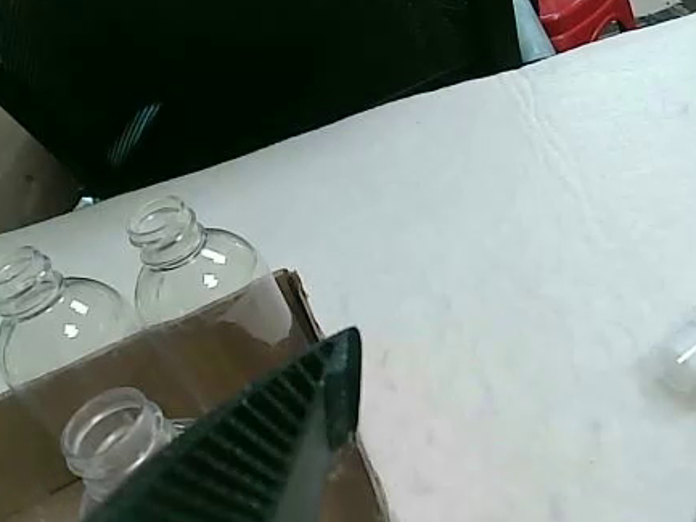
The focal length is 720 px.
Q: How far does the camera sit from the surface at (540,174)?
A. 7.0 inches
B. 14.8 inches
C. 3.3 inches
A: B. 14.8 inches
Q: How far does the camera sit from the surface at (344,93)?
A. 7.9 inches
B. 14.7 inches
C. 27.3 inches
D. 4.3 inches
A: C. 27.3 inches
Q: How far does the camera sit from the surface at (556,503)?
A. 29.6 inches
B. 16.8 inches
C. 9.5 inches
D. 52.5 inches
A: C. 9.5 inches
Q: How far does the camera sit from the surface at (420,4)?
A. 25.2 inches
B. 5.5 inches
C. 53.8 inches
D. 11.8 inches
A: A. 25.2 inches
Q: How far does the camera sit from the surface at (121,36)?
A. 23.9 inches
B. 12.8 inches
A: A. 23.9 inches
Q: How far does the camera sit from the surface at (98,175)?
A. 16.1 inches
B. 28.8 inches
A: B. 28.8 inches
